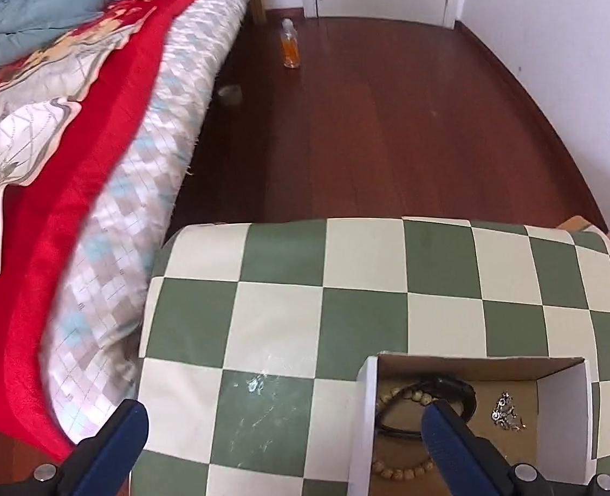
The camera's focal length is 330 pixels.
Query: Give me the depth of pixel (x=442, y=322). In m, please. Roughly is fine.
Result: 0.26 m
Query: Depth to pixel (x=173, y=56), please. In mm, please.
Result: 524 mm
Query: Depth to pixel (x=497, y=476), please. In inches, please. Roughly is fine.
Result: 2 in
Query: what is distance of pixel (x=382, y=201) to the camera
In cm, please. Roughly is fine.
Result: 89 cm
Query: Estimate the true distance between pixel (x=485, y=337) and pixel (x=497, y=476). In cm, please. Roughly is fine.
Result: 22 cm
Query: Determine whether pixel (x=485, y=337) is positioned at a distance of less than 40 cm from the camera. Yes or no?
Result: Yes
